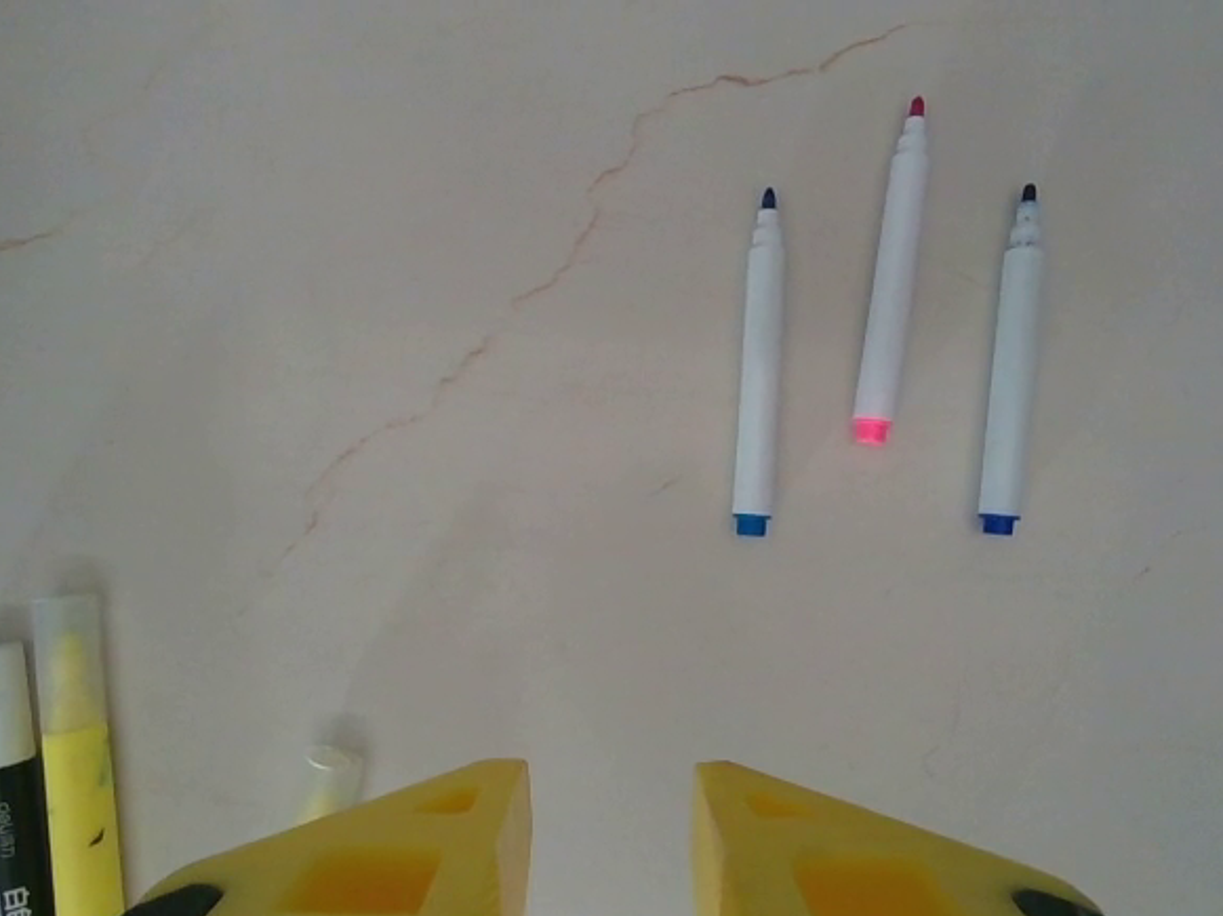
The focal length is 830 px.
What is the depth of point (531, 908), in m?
0.218
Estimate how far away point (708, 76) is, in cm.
21.3
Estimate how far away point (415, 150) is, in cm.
21.8
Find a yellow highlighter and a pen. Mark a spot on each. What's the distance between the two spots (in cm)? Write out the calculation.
Yellow highlighter: pixel (68, 647), depth ≈ 21.7 cm
Pen: pixel (765, 279), depth ≈ 21.2 cm
Difference in the image plane ≈ 20.7 cm
Depth difference = 21.7 − 21.2 = 0.5 cm
Total distance = √(difference in the image plane² + depth difference²) = √(20.7² + 0.5²) = 20.7 cm
